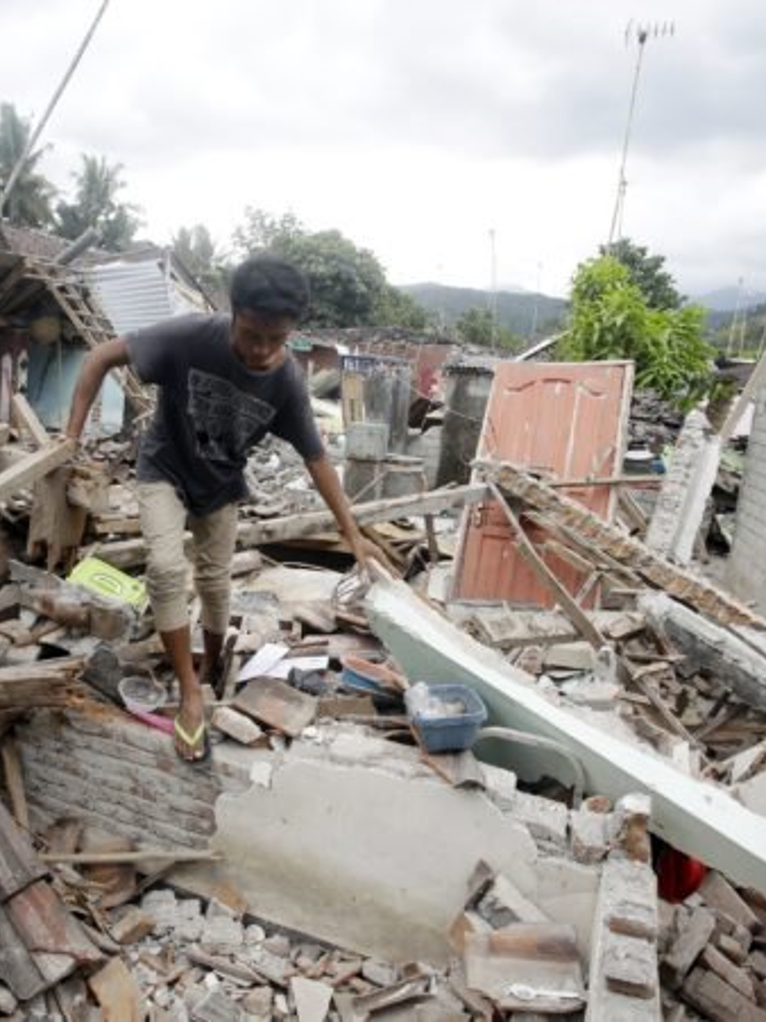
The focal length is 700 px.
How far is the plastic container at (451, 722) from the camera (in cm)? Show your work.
Opposite edges: (408, 716), (487, 716)
True size ≈ 30.5 cm
Size in pixels = 487 - 408 = 79 px
Distance = focal length * true size / size in pixels = 700 * 30.5 / 79 = 270.3 cm
